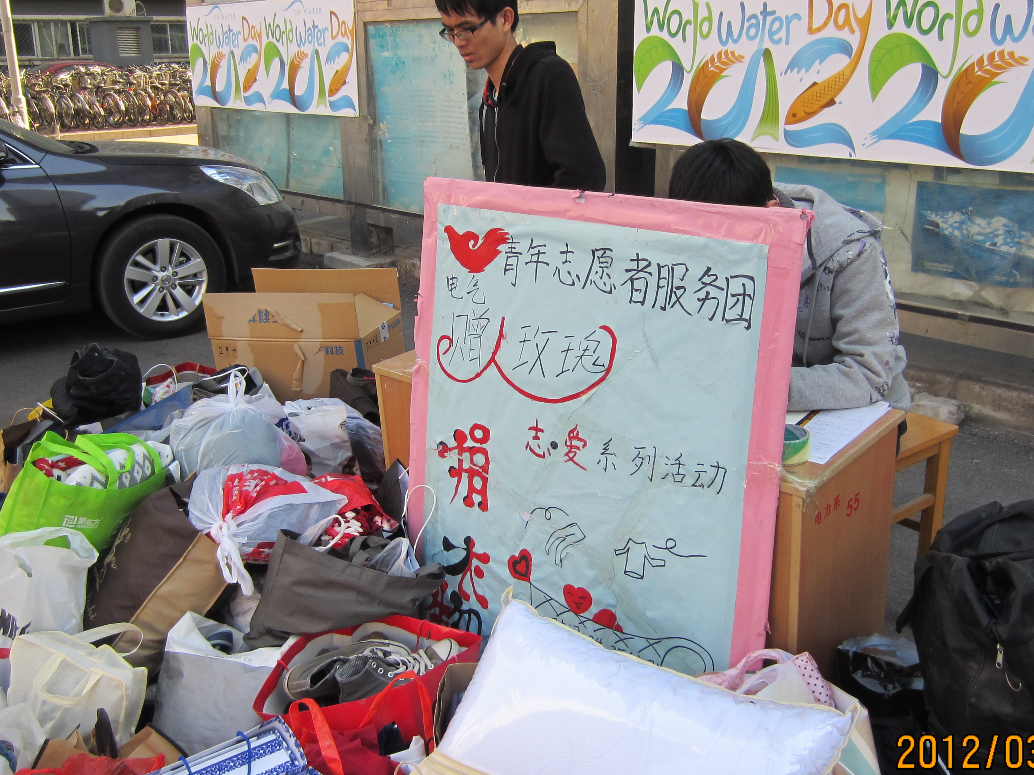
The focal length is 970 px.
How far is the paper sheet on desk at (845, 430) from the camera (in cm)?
222.3
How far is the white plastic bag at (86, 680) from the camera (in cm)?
218.6
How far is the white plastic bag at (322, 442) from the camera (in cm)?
328.7
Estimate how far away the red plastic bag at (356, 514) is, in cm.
266.2
